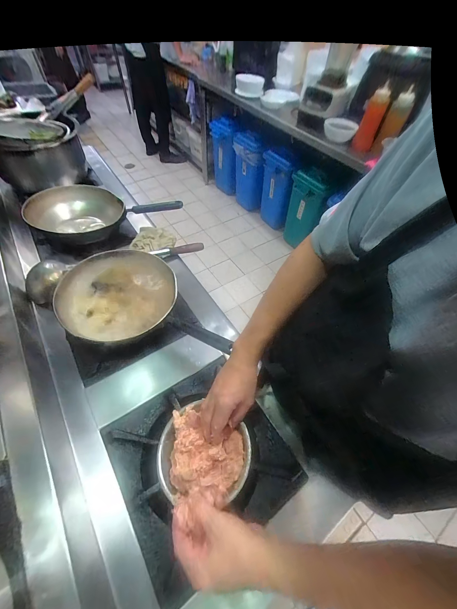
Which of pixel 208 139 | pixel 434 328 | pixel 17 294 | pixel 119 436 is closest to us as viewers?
pixel 434 328

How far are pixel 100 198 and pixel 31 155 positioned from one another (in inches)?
9.52

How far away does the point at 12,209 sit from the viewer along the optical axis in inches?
35.95

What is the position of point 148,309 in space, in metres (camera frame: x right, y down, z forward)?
(-0.201, 0.012, 0.607)

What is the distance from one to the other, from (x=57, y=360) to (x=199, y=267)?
1.230 meters

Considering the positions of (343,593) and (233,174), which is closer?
(343,593)

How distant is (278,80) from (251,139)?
314 mm

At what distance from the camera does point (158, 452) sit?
0.465 metres

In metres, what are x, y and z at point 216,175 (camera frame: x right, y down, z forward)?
(-0.115, -1.214, 2.286)

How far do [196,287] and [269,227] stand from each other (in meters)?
1.514

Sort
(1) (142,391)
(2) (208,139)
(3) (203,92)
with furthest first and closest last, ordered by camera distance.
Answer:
(2) (208,139) > (3) (203,92) > (1) (142,391)

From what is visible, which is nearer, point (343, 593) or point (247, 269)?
point (343, 593)

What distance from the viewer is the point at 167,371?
1.897 ft

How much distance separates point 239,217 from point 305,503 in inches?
79.72

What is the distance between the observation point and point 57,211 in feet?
2.608

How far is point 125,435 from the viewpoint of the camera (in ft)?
1.598

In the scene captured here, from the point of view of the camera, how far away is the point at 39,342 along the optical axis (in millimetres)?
586

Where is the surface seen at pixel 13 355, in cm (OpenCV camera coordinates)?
(-45.7, 10.8, 51.7)

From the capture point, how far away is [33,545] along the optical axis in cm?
33.2

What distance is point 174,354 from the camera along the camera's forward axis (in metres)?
0.606

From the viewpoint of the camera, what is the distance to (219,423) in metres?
0.414

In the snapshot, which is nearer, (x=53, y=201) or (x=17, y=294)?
(x=17, y=294)

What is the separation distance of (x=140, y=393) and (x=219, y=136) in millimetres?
2038
